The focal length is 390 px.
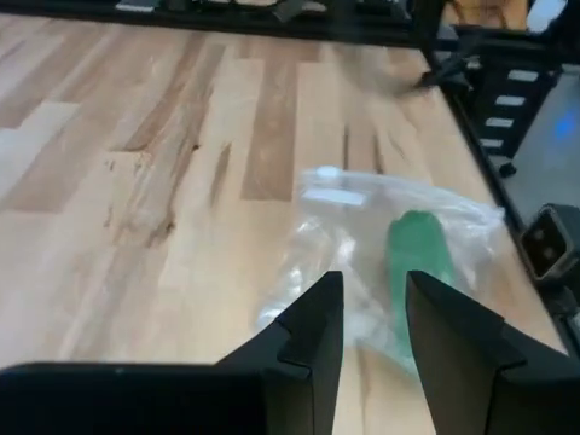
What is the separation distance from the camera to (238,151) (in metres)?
0.380

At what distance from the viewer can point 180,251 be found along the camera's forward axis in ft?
0.959

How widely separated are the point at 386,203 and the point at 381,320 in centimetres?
11.5

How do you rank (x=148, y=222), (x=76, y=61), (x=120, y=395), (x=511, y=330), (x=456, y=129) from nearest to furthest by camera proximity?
1. (x=120, y=395)
2. (x=511, y=330)
3. (x=148, y=222)
4. (x=456, y=129)
5. (x=76, y=61)

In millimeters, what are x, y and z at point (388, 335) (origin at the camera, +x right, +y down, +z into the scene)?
(64, 76, 246)

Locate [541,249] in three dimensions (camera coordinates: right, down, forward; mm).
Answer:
(182, 23, 264)

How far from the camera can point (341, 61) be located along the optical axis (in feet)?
1.766

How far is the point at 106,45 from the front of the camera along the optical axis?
534 millimetres

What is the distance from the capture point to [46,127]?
1.300 ft

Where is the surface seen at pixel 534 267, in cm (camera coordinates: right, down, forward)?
(18.0, 3.7, 27.0)

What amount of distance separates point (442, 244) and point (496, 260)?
68 millimetres

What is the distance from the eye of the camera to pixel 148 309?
0.844ft

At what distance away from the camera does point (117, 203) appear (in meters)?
0.325

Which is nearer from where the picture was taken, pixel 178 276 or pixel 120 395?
pixel 120 395

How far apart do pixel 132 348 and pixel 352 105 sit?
1.118 ft

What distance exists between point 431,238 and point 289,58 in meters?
0.372

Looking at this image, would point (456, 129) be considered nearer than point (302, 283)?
No

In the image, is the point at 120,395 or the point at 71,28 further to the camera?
the point at 71,28

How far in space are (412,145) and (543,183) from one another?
1456 millimetres

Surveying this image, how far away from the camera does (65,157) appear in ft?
1.200

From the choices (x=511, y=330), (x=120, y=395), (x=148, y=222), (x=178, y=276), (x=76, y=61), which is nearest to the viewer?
(x=120, y=395)

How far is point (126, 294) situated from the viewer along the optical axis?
0.266 m

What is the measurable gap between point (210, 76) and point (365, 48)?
238 mm
